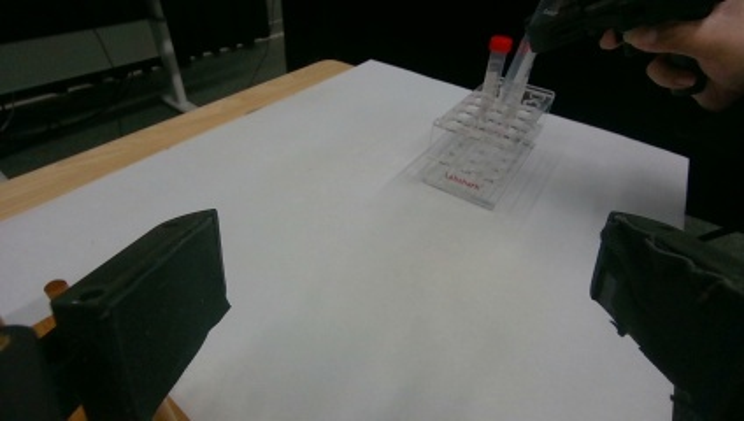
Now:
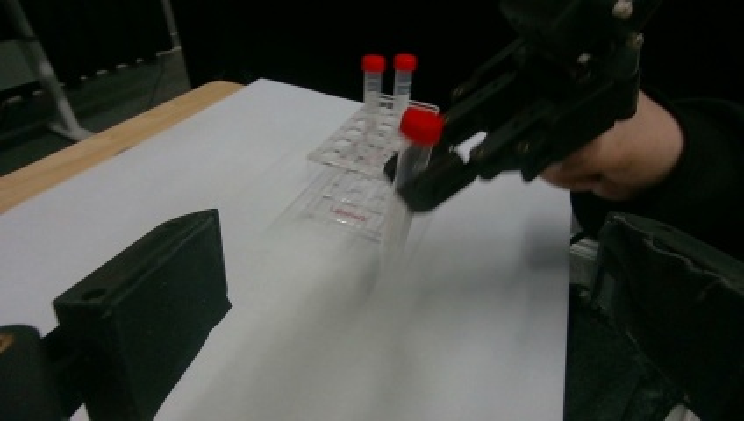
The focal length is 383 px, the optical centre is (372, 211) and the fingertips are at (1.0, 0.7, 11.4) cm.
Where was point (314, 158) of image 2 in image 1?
[439, 124]
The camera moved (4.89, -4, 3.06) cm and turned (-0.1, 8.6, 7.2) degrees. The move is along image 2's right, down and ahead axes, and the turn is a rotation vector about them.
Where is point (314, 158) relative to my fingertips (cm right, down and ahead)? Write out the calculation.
In image 1: (439, 124)
Lens distortion: small
Without the rotation = (439, 124) rotated by (0.1, -8.6, -7.2) degrees = (370, 120)
Parallax in x = 370 − 314 = 56 px
Pixels from centre = 370 − 372 = -2 px
Depth = (focal length × move right − pixels from centre × move ahead) / parallax = (383 × 4.89 − (-2) × 3.06) / 56 = (1872.87 − (-6.12)) / 56 = 1878.99 / 56 = 33.6 cm
Right of the camera = (x − centre x) × depth / focal length = (314 − 372) × 33.6 / 383 = -5.1 cm
Down from the camera = (y − centre y) × depth / focal length = (158 − 211) × 33.6 / 383 = -4.6 cm
From the fingertips = (right, down, depth) − fingertips = (-5.1, -4.6, 33.6) − (1.0, 0.7, 11.4) = (-6.1, -5.3, 22.2) cm
If I closed now, would that point be between the fingertips? no
